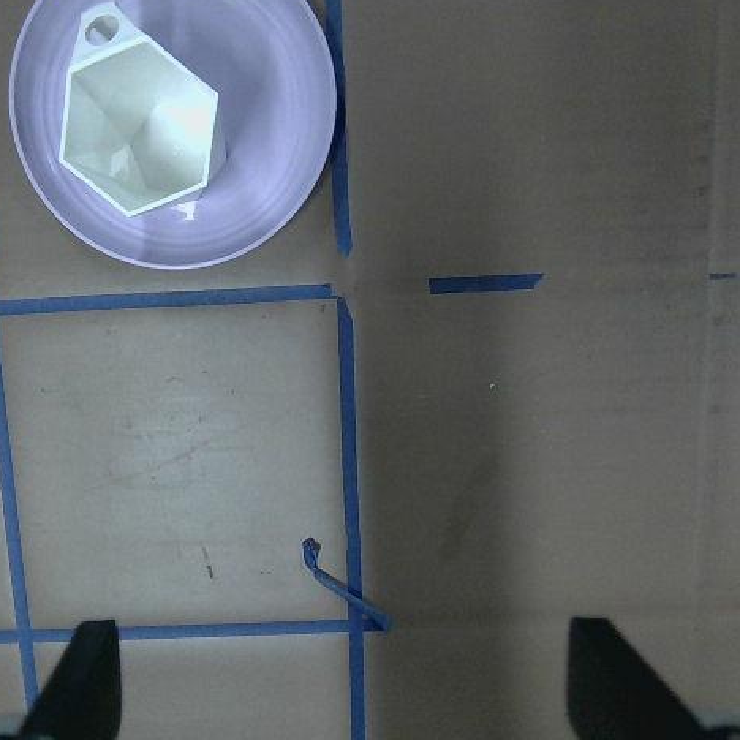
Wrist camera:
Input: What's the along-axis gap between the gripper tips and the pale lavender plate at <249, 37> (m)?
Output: 0.321 metres
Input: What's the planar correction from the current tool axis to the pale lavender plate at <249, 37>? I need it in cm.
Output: 3.8 centimetres to the left, then 22.9 centimetres up
